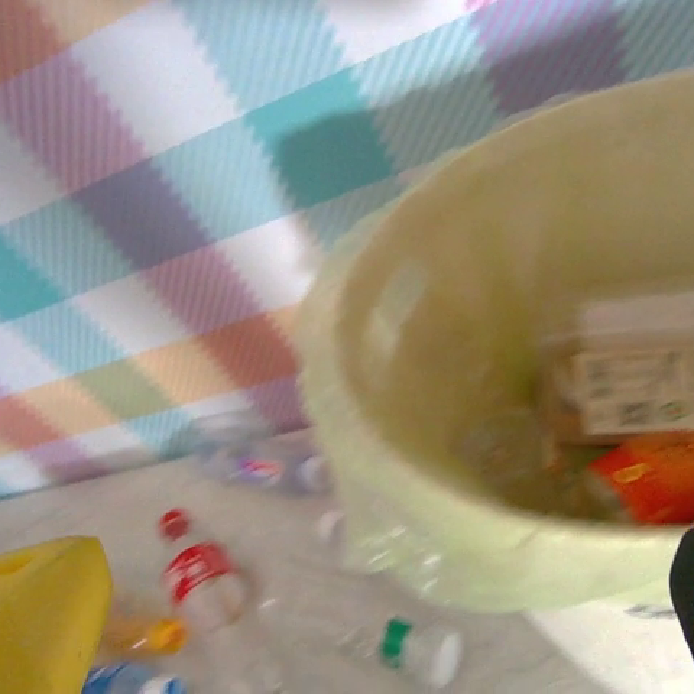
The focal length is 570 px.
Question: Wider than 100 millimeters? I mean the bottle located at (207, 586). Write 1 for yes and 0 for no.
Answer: 0

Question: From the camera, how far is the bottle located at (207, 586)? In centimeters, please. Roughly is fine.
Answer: Estimated at 50 centimeters.

